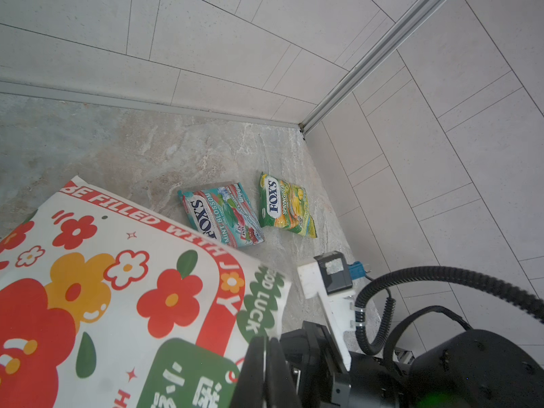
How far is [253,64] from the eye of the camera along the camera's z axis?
0.530 m

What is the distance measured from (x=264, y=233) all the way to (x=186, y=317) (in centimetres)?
35.4

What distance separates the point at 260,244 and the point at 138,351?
1.148 feet

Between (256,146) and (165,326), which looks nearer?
(165,326)

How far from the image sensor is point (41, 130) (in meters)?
0.336

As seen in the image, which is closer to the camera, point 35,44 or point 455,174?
point 35,44

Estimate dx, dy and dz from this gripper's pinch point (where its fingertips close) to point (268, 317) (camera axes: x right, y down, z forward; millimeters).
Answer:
(2, 30, 88)

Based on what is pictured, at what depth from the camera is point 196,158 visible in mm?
485

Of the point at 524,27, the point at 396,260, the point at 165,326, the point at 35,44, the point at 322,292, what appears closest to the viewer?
the point at 165,326

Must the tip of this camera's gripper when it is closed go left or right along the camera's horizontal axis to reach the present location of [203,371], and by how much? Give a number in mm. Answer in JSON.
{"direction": "left", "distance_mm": 43}

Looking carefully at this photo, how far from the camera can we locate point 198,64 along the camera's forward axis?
47.4cm

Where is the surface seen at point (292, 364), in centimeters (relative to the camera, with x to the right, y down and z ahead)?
(1.8, 14.1, 20.7)

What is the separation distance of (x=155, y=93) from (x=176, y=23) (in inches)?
5.59

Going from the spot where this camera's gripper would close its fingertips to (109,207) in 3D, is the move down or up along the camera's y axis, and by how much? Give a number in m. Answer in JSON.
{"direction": "up", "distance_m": 0.053}

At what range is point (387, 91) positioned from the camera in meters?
0.641

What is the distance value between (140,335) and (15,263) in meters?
0.127

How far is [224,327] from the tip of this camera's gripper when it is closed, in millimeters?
88

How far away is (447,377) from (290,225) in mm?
414

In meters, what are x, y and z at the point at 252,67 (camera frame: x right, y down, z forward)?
(-0.048, -0.291, 0.535)

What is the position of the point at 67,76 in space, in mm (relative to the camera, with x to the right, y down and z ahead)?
(-353, -205, 386)

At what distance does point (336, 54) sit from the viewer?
606mm

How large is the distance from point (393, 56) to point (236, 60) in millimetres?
413

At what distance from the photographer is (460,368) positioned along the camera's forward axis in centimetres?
16.0

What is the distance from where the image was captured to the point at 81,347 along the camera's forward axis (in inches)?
5.86

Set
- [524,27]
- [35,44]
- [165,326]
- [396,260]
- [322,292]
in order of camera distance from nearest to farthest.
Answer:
[165,326], [322,292], [35,44], [524,27], [396,260]

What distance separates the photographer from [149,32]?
387 millimetres

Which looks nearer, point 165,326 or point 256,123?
point 165,326
